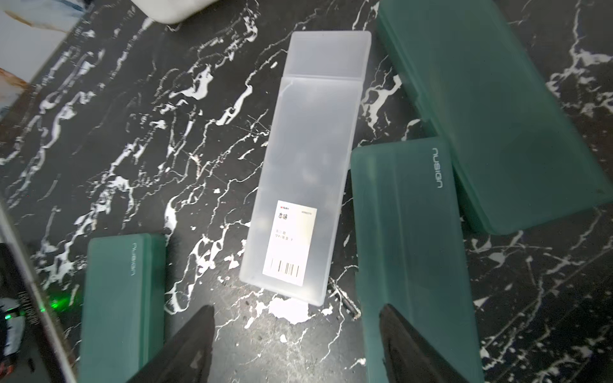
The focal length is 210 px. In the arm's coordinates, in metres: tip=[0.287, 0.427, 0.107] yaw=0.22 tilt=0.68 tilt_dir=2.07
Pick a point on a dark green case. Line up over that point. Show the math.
Dark green case: pixel (407, 248)
Spot straight below the gripper: (321, 279)
Error right in the picture ≈ 0.062 m
Error up in the picture ≈ 0.026 m
Picture right, in the arm's axes = (cos(yaw), sin(yaw)) = (cos(0.22), sin(0.22)) = (0.976, 0.218)
Picture up, in the arm's axes = (-sin(yaw), cos(yaw)) = (-0.218, 0.976)
Move = error right × picture right + error up × picture up = 0.062 × (0.976, 0.218) + 0.026 × (-0.218, 0.976) = (0.055, 0.039) m
Goal = tip + move = (0.287, 0.427) + (0.055, 0.039) = (0.342, 0.466) m
Length of the move = √(0.055² + 0.039²) = 0.067 m
Lined up to begin with (within 0.02 m)? 0.067 ≥ 0.02, so no
